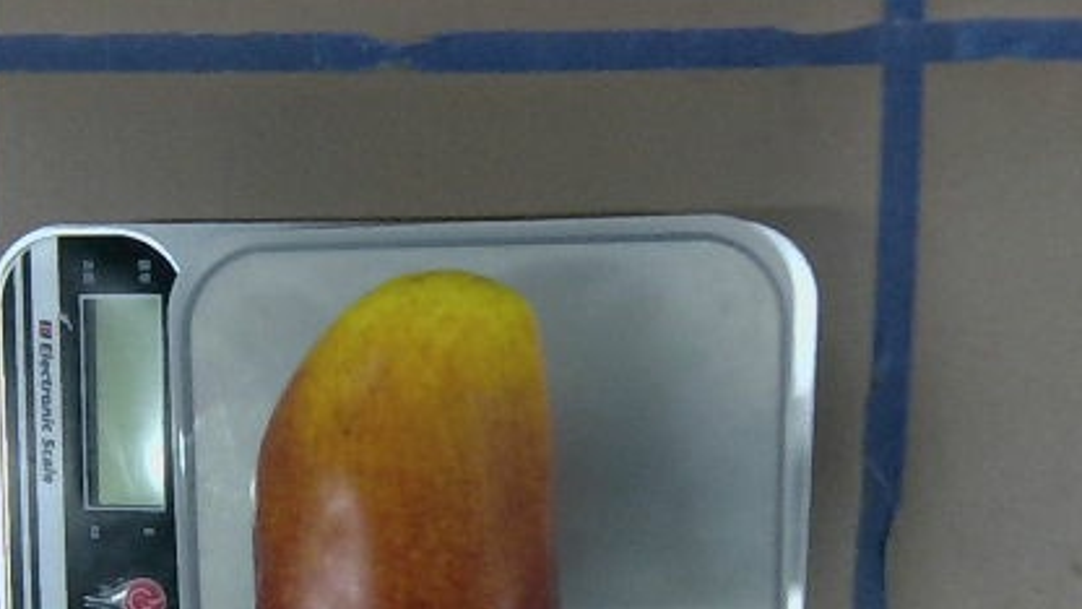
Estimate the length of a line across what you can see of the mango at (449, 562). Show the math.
Actual size ≈ 6.0 cm
Edge pixels: (257, 570), (556, 559)
Apparent size = √((556 − 257)² + (570 − 559)²) = 299 px
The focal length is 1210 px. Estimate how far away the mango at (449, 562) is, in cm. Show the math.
Distance = focal length × actual size ÷ apparent size = 1210 × 6.0 ÷ 299 = 24.3 cm
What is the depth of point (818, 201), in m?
0.31
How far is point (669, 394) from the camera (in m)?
0.28
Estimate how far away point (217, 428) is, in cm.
29.5
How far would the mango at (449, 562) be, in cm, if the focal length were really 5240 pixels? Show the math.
Distance = focal length × actual size ÷ apparent size = 5240 × 6.0 ÷ 299 = 105.2 cm
